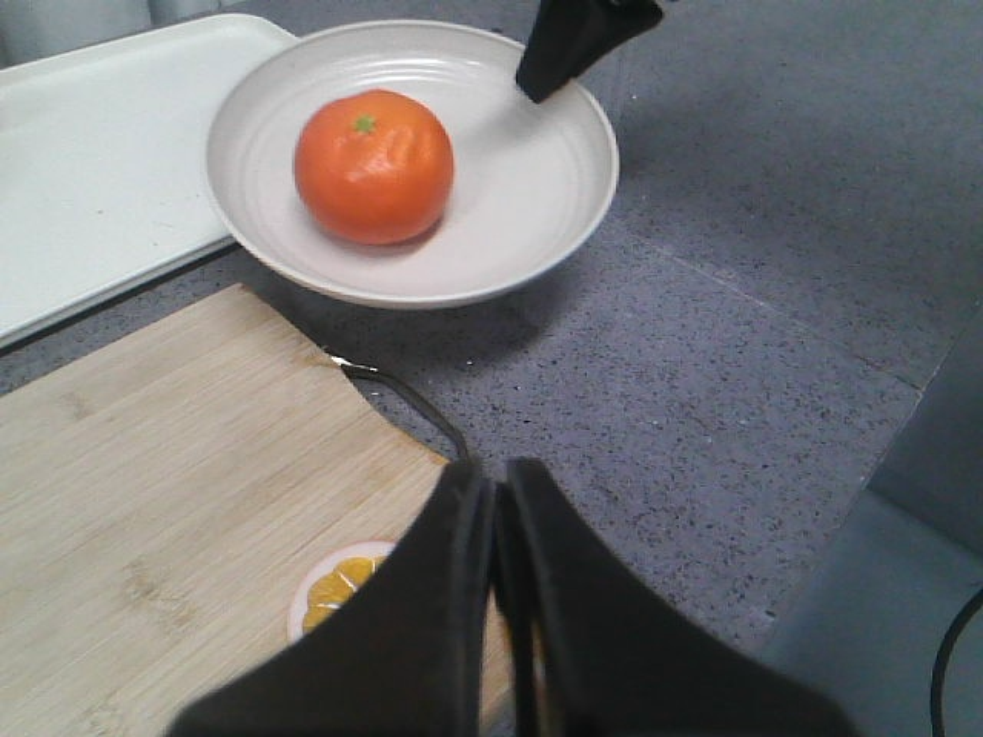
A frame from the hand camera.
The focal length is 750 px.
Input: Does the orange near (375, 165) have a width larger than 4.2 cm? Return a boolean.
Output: true
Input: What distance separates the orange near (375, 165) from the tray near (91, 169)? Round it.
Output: about 25 cm
